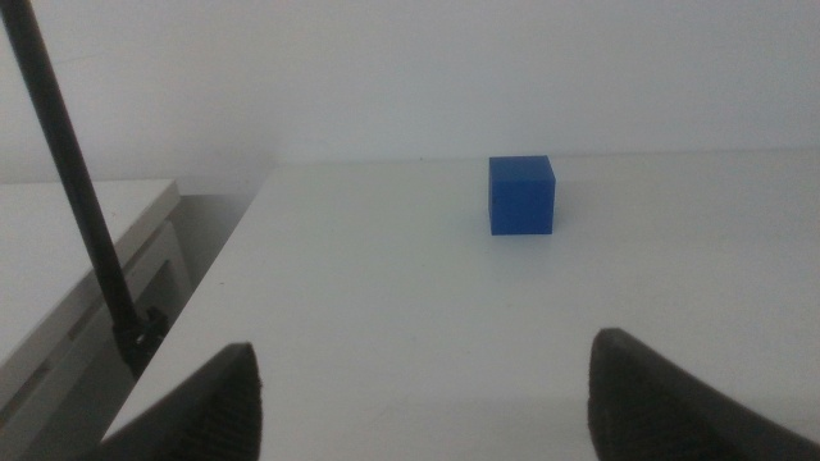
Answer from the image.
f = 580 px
- Could a parallel gripper set to 4.7 in close around the blue cube?
= Yes
- what depth is the thin black pole at
Answer in inches. Number only.
= 18.0
- How far does the blue cube lie from the point of view of this shot? Answer in inches. Number only.
= 17.9
